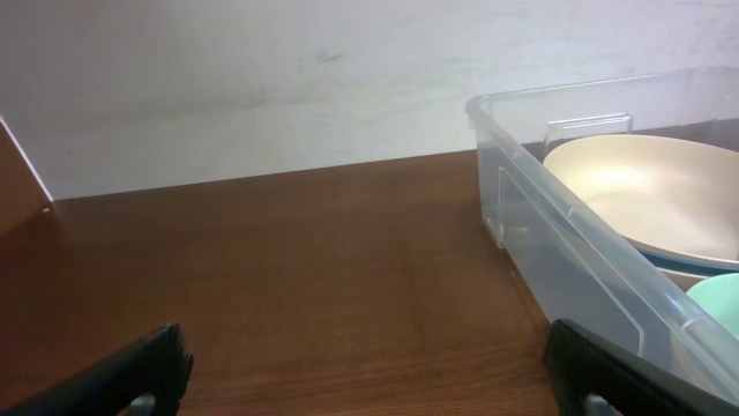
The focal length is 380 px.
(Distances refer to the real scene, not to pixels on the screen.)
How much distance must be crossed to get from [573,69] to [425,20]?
0.797ft

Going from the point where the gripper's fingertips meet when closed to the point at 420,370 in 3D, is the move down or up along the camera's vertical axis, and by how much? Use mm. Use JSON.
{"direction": "down", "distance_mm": 87}

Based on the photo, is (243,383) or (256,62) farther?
(256,62)

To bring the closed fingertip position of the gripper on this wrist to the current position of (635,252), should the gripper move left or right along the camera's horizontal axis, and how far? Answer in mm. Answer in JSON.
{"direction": "right", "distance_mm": 120}

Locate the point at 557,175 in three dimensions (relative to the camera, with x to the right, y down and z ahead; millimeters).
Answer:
(178, -32, 358)

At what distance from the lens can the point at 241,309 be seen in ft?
1.175

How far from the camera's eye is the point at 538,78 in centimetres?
57.4

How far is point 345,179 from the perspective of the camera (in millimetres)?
578

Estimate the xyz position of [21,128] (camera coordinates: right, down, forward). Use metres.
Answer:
(-0.545, -0.125, 0.579)

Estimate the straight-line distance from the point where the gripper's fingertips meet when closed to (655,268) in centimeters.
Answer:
13.5

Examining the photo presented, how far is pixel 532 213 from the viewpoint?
0.911 feet

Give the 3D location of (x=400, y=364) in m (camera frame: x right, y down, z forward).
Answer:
(0.022, 0.119, 0.287)

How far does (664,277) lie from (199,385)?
31.0 centimetres

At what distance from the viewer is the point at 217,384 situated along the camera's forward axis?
11.41 inches

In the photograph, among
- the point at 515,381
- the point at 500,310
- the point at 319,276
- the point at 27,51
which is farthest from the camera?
the point at 27,51

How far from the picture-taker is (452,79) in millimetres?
571

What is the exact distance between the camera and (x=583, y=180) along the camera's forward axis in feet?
1.258

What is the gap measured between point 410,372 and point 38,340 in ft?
1.158

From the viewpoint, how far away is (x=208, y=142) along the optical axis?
60.2cm

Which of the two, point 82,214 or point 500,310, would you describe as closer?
point 500,310

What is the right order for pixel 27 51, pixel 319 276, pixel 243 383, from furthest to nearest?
1. pixel 27 51
2. pixel 319 276
3. pixel 243 383

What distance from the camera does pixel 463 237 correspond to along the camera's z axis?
1.366 feet

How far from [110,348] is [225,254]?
0.143 meters

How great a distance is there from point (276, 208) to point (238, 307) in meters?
0.191

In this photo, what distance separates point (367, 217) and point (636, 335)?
33.1cm

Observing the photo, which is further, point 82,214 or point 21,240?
point 82,214

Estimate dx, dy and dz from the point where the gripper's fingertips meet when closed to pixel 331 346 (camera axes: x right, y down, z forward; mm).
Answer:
(-31, 80, 214)
